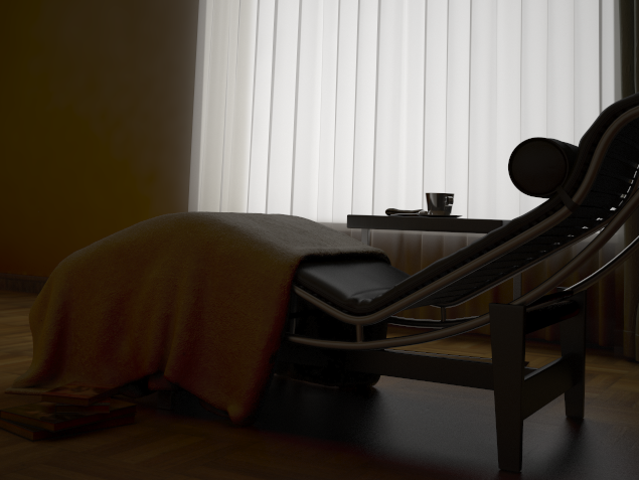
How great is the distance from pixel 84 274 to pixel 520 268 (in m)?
1.22

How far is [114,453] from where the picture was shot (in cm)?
193

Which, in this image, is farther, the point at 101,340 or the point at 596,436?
the point at 101,340

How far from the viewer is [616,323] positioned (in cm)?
364

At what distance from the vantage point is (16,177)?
17.4ft

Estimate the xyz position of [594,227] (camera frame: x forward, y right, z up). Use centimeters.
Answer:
(243, 73, 4)

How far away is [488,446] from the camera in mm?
2150

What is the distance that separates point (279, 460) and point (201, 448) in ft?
0.60

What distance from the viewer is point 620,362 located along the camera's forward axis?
138 inches

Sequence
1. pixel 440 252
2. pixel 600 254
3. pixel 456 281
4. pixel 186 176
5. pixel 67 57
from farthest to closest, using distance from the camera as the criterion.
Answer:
pixel 67 57 → pixel 186 176 → pixel 440 252 → pixel 600 254 → pixel 456 281

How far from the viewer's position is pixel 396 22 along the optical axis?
13.2ft

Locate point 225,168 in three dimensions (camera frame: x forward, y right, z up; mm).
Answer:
(4481, -474, 361)

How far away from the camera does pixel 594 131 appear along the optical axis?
1882 millimetres

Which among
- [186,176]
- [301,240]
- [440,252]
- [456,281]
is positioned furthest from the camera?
[186,176]

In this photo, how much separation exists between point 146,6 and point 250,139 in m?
1.08

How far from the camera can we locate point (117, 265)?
8.01 feet

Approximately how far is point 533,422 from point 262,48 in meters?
2.55

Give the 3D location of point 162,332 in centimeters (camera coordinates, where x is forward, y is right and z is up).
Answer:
(233, -41, -24)

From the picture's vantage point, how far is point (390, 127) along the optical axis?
13.3 ft

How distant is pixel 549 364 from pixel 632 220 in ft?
4.72

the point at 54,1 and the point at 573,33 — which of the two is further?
the point at 54,1

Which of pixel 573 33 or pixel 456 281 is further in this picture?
pixel 573 33

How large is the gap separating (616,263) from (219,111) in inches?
101
